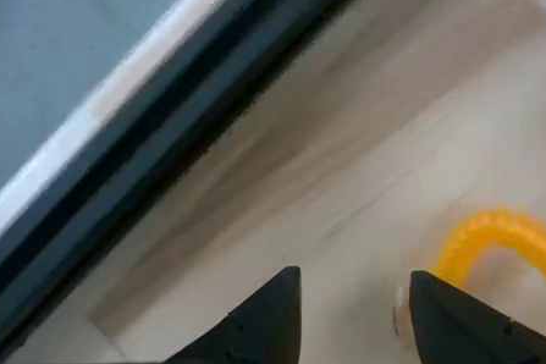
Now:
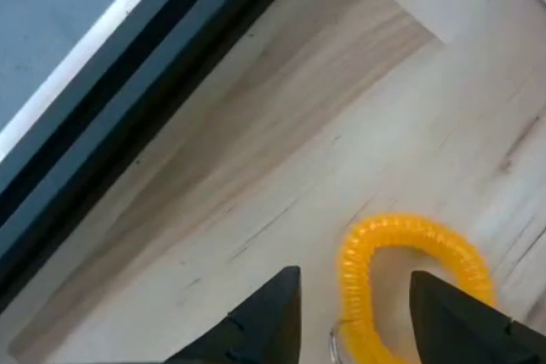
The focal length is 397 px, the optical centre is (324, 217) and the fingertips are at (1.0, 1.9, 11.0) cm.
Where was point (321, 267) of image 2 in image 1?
[416, 255]
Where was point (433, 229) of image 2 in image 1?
[528, 228]
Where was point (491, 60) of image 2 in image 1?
out of view
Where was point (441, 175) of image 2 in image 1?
out of view
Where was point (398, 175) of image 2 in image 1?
[501, 165]
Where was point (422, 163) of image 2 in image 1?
[527, 154]
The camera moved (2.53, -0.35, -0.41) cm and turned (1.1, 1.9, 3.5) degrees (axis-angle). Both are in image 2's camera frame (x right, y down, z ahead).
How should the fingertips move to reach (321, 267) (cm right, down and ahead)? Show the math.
In image 1: (416, 255)
Lens distortion: small
Corrected for the turn = (416, 255) rotated by (-1.1, -1.9, -3.5) degrees = (405, 257)
Parallax in x = 405 - 321 = 84 px
Pixels from centre = 405 - 324 = 81 px
Depth = (focal length * move right - pixels from centre * move ahead) / parallax = (397 * 2.53 - 81 * (-0.41)) / 84 = (1004.41 - (-33.21)) / 84 = 1037.62 / 84 = 12.4 cm
Right of the camera = (x - centre x) * depth / focal length = (321 - 324) * 12.4 / 397 = -0.1 cm
Down from the camera = (y - centre y) * depth / focal length = (267 - 217) * 12.4 / 397 = 1.6 cm
From the fingertips = (right, down, depth) - fingertips = (-0.1, 1.6, 12.4) - (1.0, 1.9, 11.0) = (-1.1, -0.3, 1.4) cm
Is that point where the fingertips would close? maybe
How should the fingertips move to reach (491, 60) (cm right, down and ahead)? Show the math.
In image 1: out of view, so can't triangulate
Estimated depth ~ 12.5 cm
Right of the camera = (x - centre x) * depth / focal length = (491 - 324) * 12.5 / 397 = 5.3 cm
Down from the camera = (y - centre y) * depth / focal length = (60 - 217) * 12.5 / 397 = -4.9 cm
From the fingertips = (right, down, depth) - fingertips = (5.3, -4.9, 12.5) - (1.0, 1.9, 11.0) = (4.3, -6.8, 1.5) cm
Is that point where the fingertips would close? no
